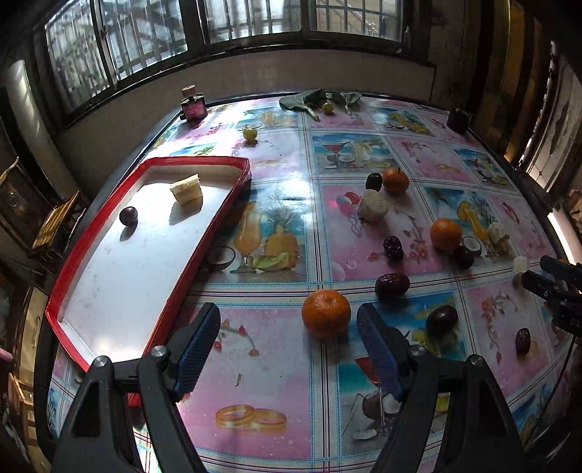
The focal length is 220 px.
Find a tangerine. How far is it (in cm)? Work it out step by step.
Location: (326, 312)
Opposite edges: (301, 313), (350, 313)
Size in pixels = 350 - 301 = 49 px
Actual size ~ 3.5 cm
Depth = focal length * actual size / size in pixels = 220 * 3.5 / 49 = 15.7 cm
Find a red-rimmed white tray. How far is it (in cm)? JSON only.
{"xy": [122, 285], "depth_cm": 19.4}
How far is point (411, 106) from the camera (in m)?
0.431
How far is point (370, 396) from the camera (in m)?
0.130
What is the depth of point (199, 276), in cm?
20.0
